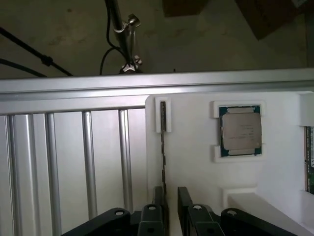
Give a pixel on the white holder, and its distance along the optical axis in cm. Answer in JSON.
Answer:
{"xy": [196, 169], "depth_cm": 21.1}

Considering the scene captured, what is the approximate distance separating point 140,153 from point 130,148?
1.3 centimetres

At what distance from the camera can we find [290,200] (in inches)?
8.60

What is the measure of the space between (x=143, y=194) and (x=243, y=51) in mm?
1134

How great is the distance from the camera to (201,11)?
3.581ft

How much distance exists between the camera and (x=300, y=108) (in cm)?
21.6

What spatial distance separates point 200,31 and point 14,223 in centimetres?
115.5

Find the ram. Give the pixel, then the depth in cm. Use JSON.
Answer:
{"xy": [163, 142], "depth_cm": 19.7}

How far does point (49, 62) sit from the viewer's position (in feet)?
2.35

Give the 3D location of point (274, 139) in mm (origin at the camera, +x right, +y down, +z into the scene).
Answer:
(133, 21, 217)

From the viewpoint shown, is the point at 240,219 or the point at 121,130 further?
the point at 121,130

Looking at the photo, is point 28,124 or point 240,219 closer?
point 240,219

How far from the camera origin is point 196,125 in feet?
0.69

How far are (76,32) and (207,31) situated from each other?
0.73 m

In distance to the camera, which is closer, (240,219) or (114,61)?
(240,219)

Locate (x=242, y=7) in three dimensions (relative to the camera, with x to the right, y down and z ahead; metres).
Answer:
(0.493, -0.641, 1.094)

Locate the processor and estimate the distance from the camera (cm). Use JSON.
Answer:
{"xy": [240, 130], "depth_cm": 20.1}

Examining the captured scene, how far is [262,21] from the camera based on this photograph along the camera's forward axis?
1.03 m

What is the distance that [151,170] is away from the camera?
0.21 metres

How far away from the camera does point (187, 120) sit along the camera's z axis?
0.21 m
